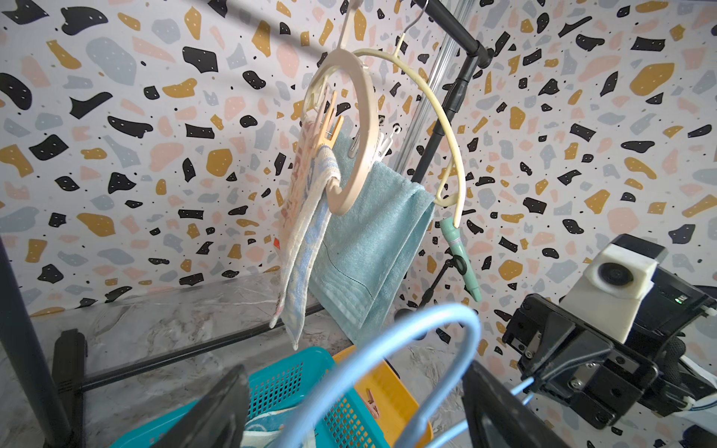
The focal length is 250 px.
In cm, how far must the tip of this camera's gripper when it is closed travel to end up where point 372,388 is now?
59.6

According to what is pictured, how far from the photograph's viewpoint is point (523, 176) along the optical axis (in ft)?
2.285

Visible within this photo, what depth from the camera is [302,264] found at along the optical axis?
0.938ft

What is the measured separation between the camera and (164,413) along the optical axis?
44.5 centimetres

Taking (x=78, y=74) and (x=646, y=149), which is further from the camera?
(x=646, y=149)

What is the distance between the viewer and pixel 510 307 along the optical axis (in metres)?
0.742

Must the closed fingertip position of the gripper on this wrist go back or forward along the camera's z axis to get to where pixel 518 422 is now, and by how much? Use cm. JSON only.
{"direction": "back", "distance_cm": 3.1}

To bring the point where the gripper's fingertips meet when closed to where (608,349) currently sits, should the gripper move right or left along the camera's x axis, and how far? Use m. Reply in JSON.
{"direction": "right", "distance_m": 0.212}

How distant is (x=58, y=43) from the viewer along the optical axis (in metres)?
0.340

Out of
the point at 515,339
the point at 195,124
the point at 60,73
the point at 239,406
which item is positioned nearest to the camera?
the point at 239,406

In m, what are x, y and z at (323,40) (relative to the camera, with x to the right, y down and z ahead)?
(-0.070, -0.416, 0.576)

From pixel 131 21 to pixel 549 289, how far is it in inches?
39.64

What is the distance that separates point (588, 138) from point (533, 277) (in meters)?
0.350

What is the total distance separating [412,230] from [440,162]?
1.903ft

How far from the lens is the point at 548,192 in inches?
26.02

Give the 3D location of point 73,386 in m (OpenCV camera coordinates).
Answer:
(-0.461, 0.235, 0.409)

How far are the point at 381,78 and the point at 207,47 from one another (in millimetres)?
446

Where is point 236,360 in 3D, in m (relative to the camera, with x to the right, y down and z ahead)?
(-0.264, 0.266, 0.561)

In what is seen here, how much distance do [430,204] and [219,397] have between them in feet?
1.047

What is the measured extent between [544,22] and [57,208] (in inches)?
43.99

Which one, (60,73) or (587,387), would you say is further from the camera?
(60,73)

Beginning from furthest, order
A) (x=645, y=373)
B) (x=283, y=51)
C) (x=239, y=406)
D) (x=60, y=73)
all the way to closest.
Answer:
(x=283, y=51), (x=60, y=73), (x=645, y=373), (x=239, y=406)

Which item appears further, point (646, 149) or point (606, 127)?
point (606, 127)

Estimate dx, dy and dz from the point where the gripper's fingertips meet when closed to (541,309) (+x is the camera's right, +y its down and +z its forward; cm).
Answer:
(18.9, 2.2, 15.7)

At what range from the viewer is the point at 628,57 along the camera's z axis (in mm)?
551

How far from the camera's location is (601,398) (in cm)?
21.6

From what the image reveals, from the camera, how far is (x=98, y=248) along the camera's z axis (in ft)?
1.621
